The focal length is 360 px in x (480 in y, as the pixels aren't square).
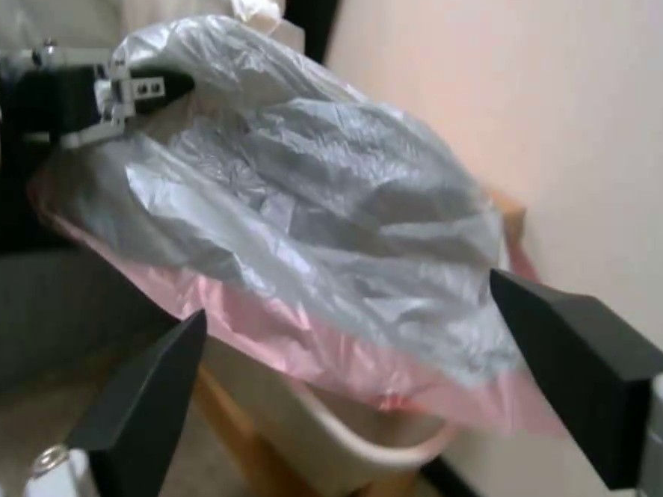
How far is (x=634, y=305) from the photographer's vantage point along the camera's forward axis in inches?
20.63

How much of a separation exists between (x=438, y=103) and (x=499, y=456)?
50.1cm

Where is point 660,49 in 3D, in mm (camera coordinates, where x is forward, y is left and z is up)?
(489, -440, 200)

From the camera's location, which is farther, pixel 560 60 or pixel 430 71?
pixel 430 71

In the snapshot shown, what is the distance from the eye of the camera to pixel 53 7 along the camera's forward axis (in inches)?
15.14

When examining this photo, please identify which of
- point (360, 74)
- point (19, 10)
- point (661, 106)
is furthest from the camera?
point (360, 74)

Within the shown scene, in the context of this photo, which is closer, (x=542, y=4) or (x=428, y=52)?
(x=542, y=4)

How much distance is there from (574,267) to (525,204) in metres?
0.103

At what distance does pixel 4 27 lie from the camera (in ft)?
1.211

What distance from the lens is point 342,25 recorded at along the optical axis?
2.657 feet

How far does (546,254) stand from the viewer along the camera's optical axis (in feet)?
1.947

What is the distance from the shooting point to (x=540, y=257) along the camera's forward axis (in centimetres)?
59.8

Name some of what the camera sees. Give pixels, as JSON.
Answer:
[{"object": "trash can", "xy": [355, 437]}]

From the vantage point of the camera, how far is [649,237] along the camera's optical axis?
50.9cm

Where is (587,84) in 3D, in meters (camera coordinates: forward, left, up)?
(0.543, -0.382, 0.185)

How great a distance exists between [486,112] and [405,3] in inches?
9.37

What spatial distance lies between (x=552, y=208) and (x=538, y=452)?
1.021 feet

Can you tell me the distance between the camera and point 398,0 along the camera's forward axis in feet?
2.376
